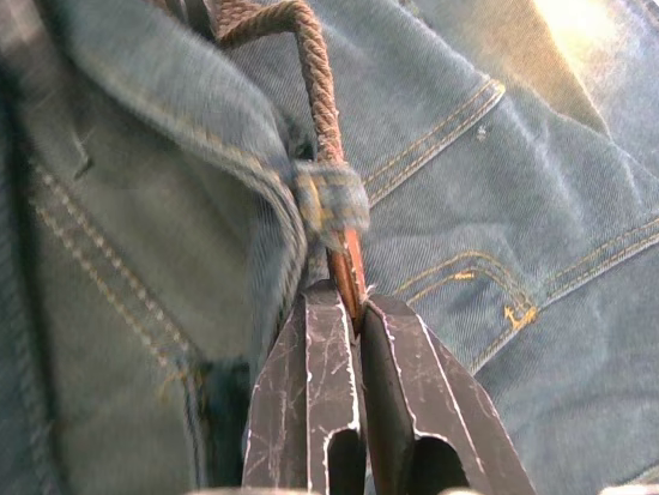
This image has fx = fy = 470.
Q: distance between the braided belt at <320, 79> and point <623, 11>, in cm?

29.0

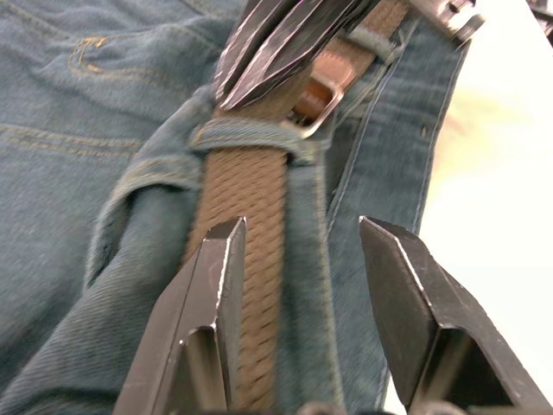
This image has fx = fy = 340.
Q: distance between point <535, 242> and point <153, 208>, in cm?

18.2

